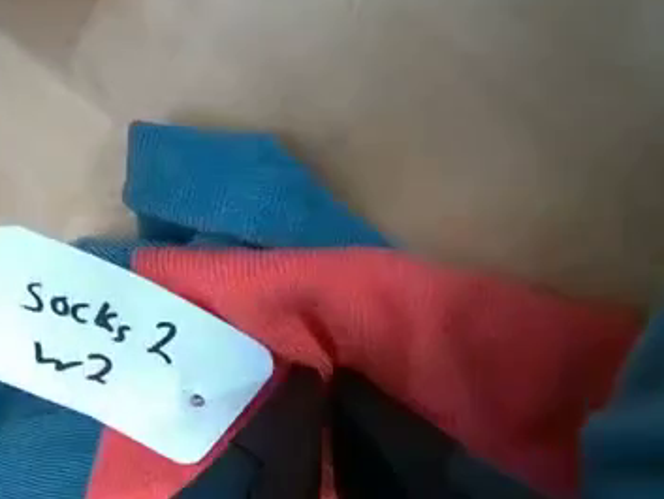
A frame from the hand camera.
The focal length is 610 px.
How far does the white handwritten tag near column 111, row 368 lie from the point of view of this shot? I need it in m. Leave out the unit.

0.105

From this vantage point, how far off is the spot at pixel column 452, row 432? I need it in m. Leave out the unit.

0.105

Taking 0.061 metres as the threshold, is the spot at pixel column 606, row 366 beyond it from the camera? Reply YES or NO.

YES

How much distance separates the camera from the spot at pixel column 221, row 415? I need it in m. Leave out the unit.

0.105

